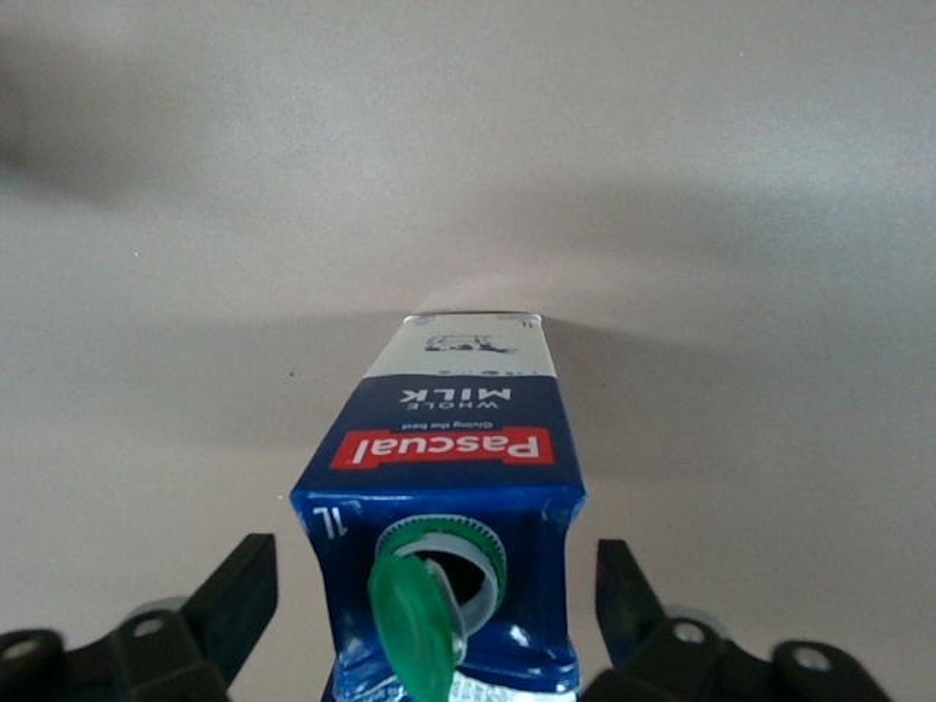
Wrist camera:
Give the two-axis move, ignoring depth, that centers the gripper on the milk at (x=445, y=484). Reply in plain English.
Move the gripper 0.4cm to the right and 3.6cm up.

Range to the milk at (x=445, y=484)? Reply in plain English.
12.9cm, roughly.

